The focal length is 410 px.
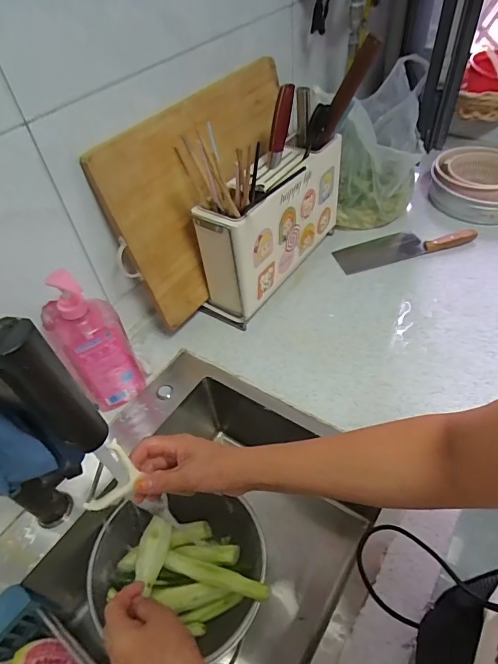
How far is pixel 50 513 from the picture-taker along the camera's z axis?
561mm

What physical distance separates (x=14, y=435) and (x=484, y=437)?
1.256ft

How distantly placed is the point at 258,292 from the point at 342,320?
17.3 centimetres

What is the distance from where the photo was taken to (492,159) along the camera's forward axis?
103.6 cm

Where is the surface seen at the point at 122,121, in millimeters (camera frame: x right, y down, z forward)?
(-280, -467, 931)

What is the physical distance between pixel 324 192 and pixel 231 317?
1.028 feet

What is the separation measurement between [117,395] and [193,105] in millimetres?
475

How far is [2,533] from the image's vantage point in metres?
0.582

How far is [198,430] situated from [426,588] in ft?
1.678

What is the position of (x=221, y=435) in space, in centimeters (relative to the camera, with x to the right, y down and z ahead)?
(-5.6, 21.5, 86.0)

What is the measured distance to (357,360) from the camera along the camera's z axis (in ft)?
2.391

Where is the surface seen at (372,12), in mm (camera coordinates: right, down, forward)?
(228, -588, 764)

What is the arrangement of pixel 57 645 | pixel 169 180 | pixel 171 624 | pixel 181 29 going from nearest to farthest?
pixel 171 624
pixel 57 645
pixel 169 180
pixel 181 29

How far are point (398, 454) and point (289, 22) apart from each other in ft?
2.657

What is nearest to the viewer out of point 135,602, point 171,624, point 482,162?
point 171,624

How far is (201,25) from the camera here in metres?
1.172

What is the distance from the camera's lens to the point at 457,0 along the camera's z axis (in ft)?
2.626

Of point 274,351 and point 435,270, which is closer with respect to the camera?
point 274,351

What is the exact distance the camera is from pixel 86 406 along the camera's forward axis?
32.3 centimetres

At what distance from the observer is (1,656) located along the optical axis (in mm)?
527

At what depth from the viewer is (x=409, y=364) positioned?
71.3 centimetres

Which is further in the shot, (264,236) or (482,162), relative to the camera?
(482,162)

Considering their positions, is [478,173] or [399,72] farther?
[478,173]
